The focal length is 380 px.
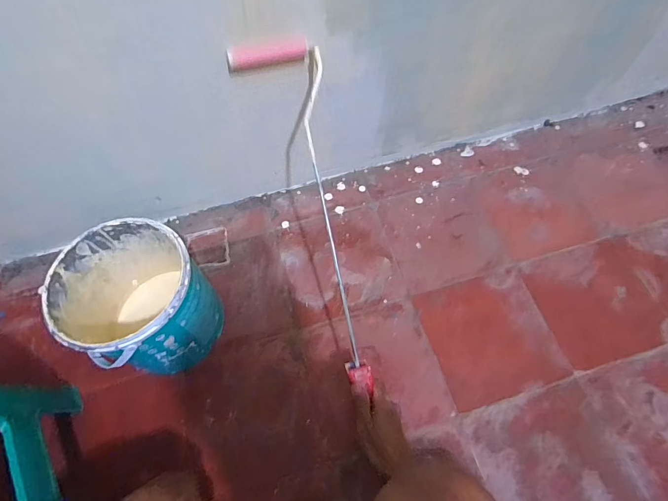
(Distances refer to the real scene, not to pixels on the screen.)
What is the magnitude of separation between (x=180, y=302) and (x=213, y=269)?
0.707 ft

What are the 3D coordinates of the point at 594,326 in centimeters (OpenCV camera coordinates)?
(44.2, 12.8, 65.2)

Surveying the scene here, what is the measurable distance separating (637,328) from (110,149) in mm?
915

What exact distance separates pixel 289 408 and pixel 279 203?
383 mm

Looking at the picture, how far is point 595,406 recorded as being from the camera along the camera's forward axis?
1.937 ft

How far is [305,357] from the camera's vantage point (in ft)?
2.083

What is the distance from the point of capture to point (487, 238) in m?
0.730

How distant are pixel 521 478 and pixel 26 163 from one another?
877mm

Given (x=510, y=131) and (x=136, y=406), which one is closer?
(x=136, y=406)

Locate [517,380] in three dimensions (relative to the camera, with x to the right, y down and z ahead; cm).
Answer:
(30.1, 21.4, 63.0)

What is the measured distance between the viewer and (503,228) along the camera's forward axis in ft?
2.424

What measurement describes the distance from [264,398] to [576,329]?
0.531 meters

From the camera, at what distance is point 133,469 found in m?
0.577

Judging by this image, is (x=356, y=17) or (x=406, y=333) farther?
(x=406, y=333)

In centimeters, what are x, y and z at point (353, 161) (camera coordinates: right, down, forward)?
(4.0, -18.2, 78.9)

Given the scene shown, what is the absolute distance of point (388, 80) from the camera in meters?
0.633

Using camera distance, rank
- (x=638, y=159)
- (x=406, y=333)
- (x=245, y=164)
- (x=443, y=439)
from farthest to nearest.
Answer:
(x=638, y=159), (x=245, y=164), (x=406, y=333), (x=443, y=439)

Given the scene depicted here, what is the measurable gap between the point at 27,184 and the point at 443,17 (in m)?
0.704

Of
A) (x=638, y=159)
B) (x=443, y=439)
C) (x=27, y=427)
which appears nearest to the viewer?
(x=27, y=427)

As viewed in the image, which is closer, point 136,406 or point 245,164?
point 136,406

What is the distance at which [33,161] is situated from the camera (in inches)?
23.41

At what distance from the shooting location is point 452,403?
23.61 inches

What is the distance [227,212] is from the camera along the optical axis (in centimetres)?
76.4
